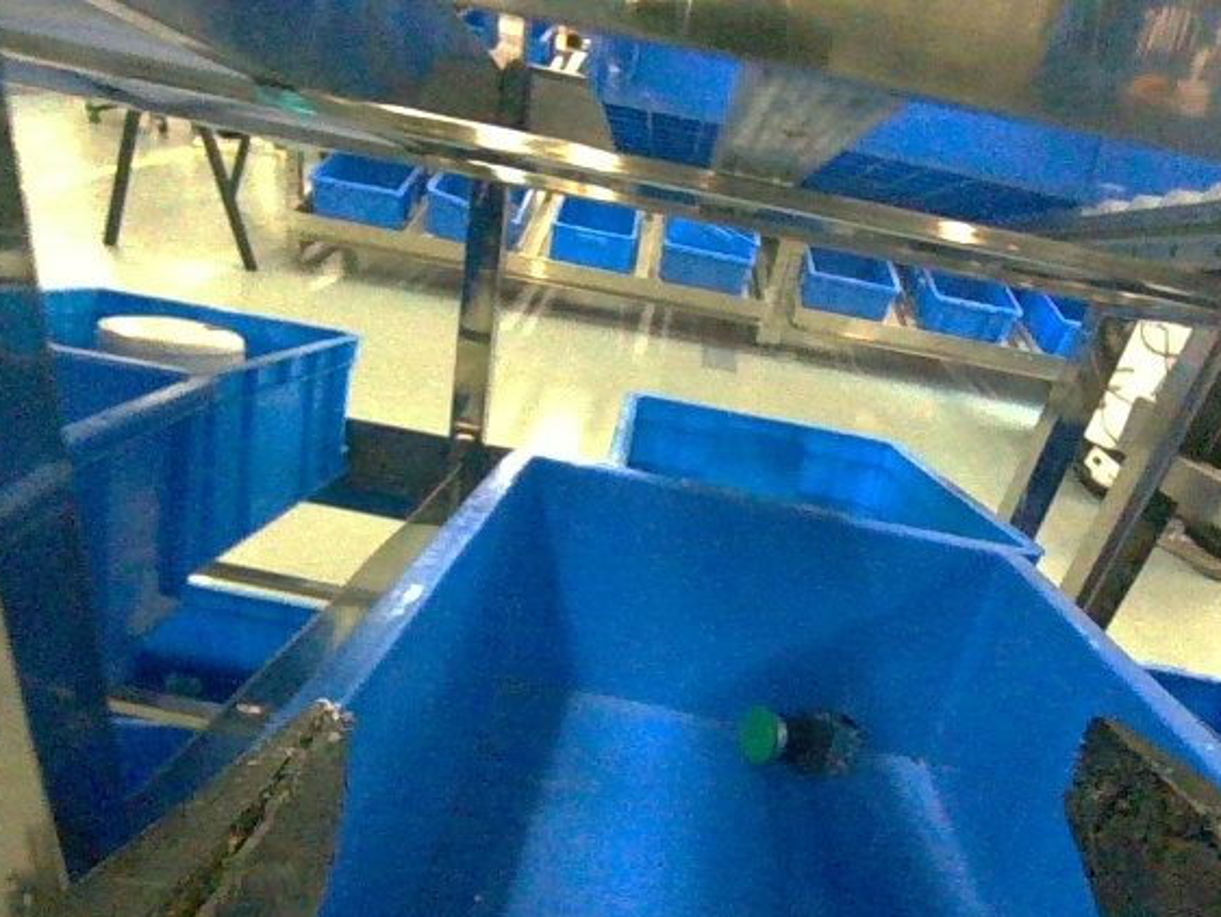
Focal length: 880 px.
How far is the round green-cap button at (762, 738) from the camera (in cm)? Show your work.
Actual size: about 3.7 cm
Opposite edges: (762, 707), (762, 763)
Size in the image = 763 - 707 = 56 px
Distance = focal length * actual size / size in the image = 880 * 3.7 / 56 = 58.1 cm
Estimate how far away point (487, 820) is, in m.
0.50
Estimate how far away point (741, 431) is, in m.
1.02
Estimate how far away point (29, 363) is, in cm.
23.9
